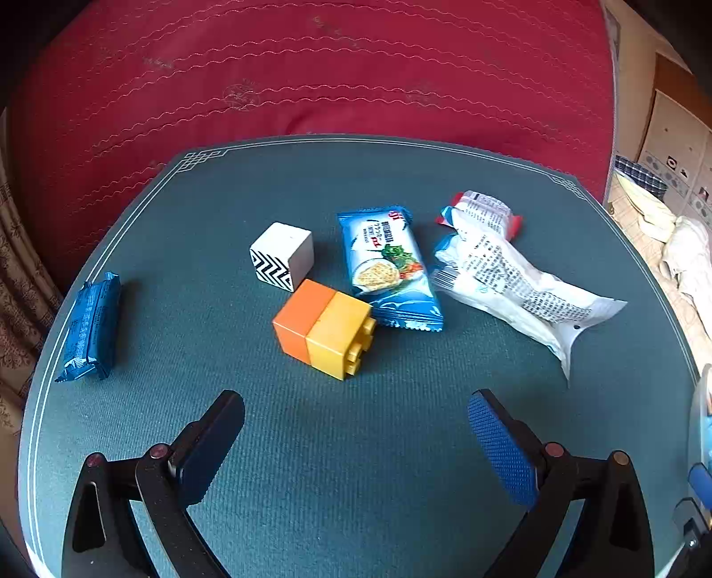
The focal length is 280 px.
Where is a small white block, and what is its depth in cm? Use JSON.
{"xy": [283, 254], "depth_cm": 15.9}
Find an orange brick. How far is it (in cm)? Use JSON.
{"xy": [305, 306], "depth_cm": 13.5}
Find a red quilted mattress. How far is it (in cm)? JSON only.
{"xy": [253, 87], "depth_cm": 32.5}
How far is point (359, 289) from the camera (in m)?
0.16
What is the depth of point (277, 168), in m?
0.29
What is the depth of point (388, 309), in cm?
15.3
